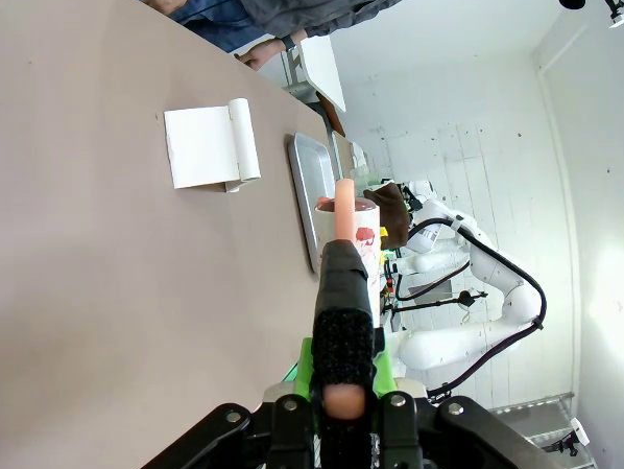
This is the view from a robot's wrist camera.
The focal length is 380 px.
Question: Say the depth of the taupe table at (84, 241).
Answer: 30.3 centimeters

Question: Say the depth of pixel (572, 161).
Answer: 286.2 centimeters

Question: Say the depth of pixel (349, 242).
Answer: 18.8 centimeters

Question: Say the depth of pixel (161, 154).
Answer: 43.2 centimeters

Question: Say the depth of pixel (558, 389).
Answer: 331.5 centimeters

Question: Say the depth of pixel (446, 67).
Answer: 338.7 centimeters

